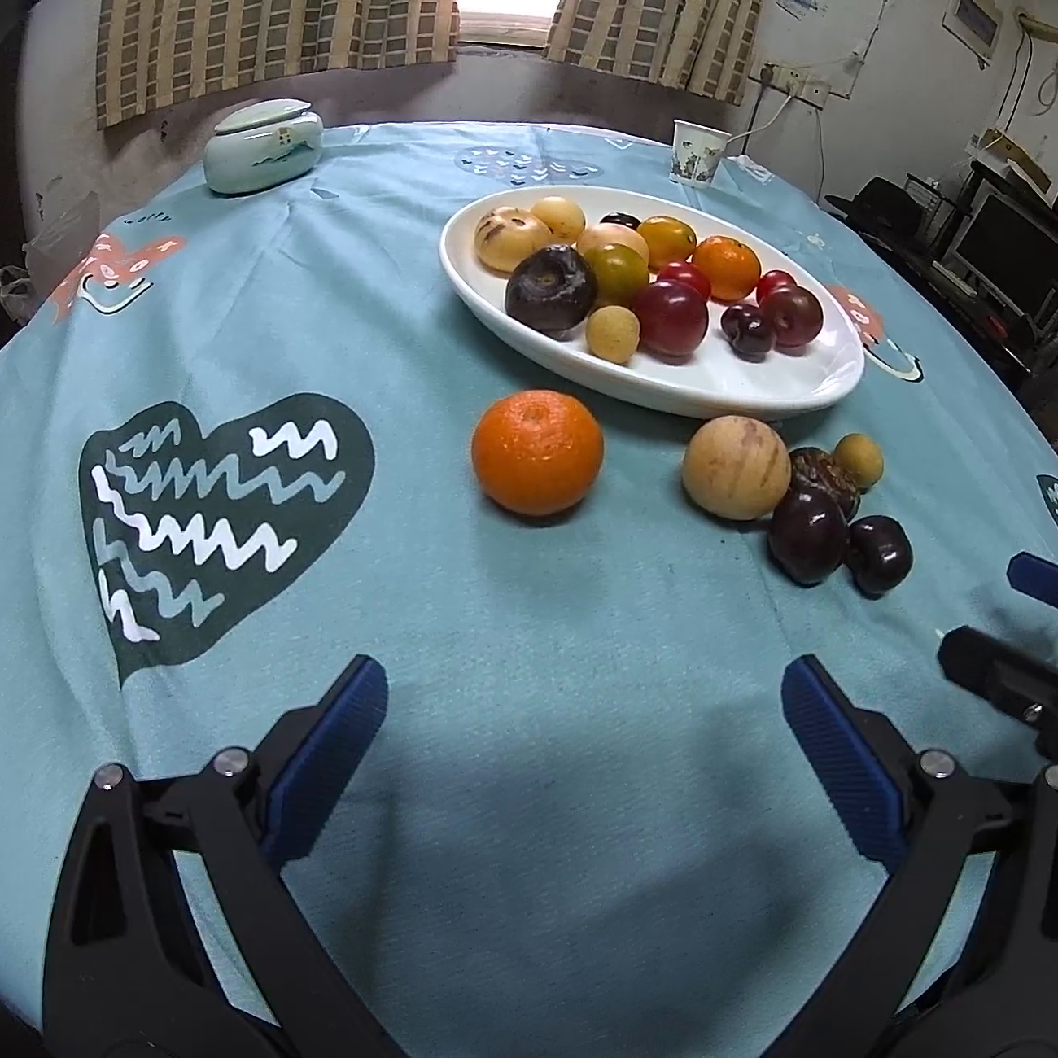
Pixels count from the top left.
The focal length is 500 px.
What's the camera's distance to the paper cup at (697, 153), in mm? 474 mm or so.
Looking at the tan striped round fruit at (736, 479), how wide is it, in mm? I'd put it at 41 mm.
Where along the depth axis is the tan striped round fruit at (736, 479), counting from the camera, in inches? The tan striped round fruit at (736, 479) sits about 6.8 in away.
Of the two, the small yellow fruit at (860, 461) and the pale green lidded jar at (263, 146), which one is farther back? the pale green lidded jar
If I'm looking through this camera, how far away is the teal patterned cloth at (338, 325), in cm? About 22.5 cm from the camera.
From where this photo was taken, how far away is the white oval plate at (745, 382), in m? I'd estimate 0.249 m.
